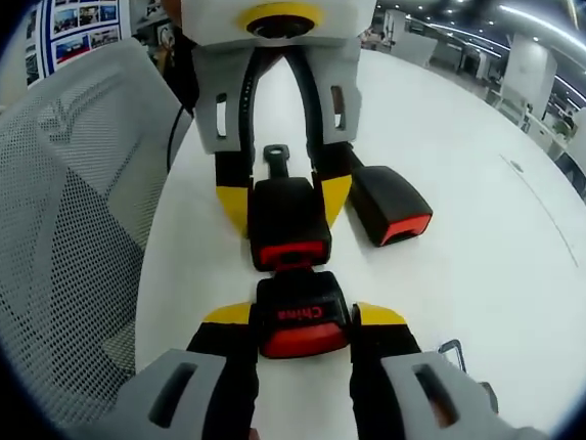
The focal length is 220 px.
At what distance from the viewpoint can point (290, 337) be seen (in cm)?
9.9

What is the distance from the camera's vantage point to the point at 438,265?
0.152 m

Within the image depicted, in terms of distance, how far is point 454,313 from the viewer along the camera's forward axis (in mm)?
123

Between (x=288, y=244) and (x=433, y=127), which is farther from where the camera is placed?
(x=433, y=127)

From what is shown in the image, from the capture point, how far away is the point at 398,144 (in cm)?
25.9

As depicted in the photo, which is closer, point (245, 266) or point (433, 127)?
point (245, 266)

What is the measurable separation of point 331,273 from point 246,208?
0.220 feet

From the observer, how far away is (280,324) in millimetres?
102

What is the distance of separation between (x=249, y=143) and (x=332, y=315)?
10.5cm

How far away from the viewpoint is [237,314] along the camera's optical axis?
93 millimetres

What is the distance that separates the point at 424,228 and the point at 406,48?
5.121 feet

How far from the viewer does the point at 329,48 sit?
8.6cm

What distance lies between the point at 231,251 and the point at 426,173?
236mm

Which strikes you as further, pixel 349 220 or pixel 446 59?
pixel 446 59

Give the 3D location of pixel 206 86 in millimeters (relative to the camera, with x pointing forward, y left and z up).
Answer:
(90, 45, 68)

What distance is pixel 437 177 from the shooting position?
224mm

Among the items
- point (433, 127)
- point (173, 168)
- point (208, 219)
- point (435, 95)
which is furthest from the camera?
point (435, 95)

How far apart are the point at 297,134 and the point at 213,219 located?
0.158m

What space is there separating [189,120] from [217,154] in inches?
10.28

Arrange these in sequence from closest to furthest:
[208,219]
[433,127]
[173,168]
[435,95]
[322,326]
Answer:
[322,326] < [208,219] < [173,168] < [433,127] < [435,95]

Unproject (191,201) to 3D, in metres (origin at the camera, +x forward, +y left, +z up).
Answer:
(0.194, 0.098, 0.018)

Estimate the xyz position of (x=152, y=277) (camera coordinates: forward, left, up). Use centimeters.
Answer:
(14.0, 10.9, -4.6)

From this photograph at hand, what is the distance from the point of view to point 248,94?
100 mm
